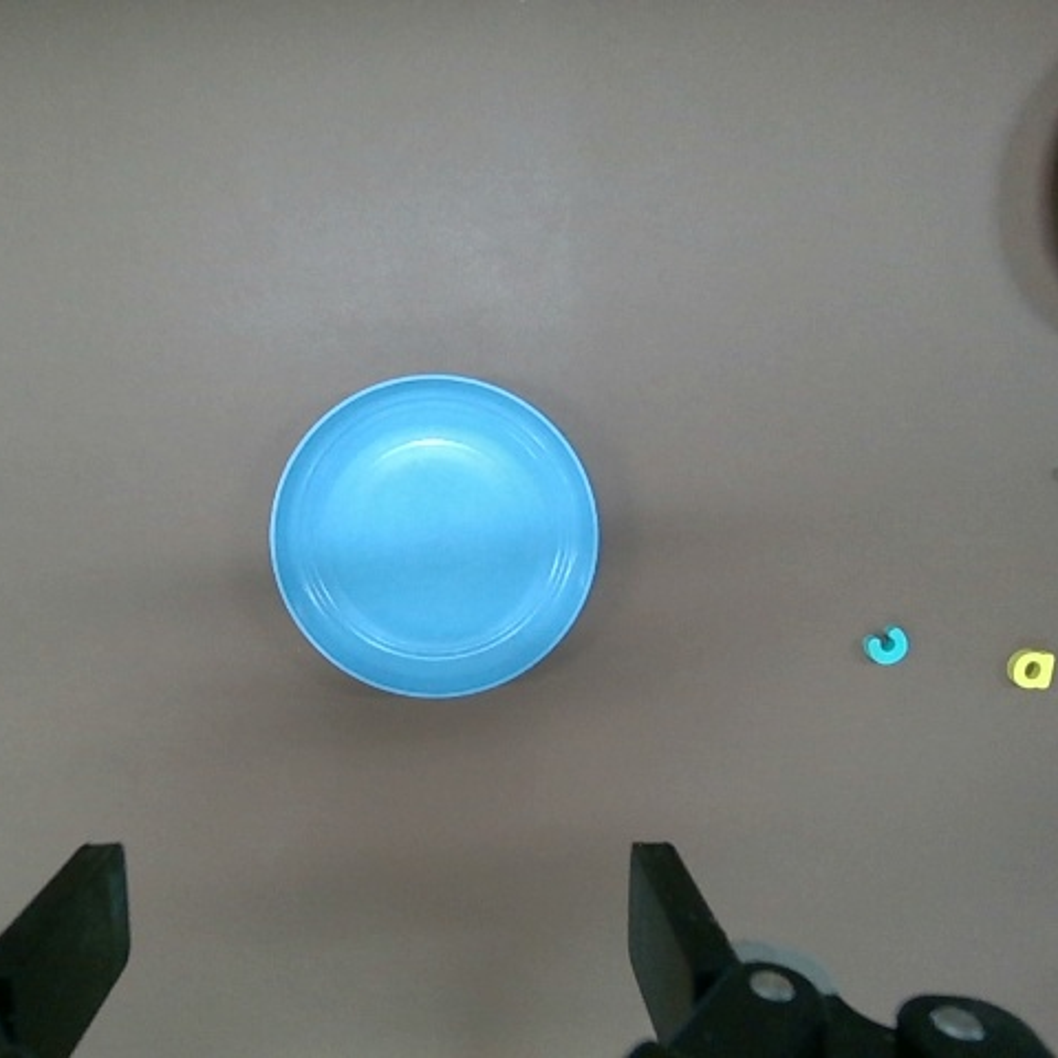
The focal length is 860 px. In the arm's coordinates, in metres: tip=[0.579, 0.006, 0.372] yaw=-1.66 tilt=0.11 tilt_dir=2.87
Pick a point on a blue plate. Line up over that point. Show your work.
Blue plate: at (435, 519)
Spot straight below the gripper: (430, 520)
Offset right in the image: about 0.003 m
Offset up in the image: about 0.001 m
Image right, in the arm's axes = (cos(yaw), sin(yaw)) = (cos(-1.66), sin(-1.66)) = (-0.089, -0.996)
Image up, in the arm's axes = (-sin(yaw), cos(yaw)) = (0.996, -0.089)
Move = offset right * image right + offset up * image up = 0.003 * (-0.089, -0.996) + 0.001 * (0.996, -0.089) = (0.001, -0.003) m
New position = tip + move = (0.579, 0.006) + (0.001, -0.003) = (0.580, 0.003) m
Length of the move = sqrt(0.001^2 + (-0.003)^2) = 0.003 m
Lined up before the move (within 0.02 m)? 0.003 < 0.02, so yes
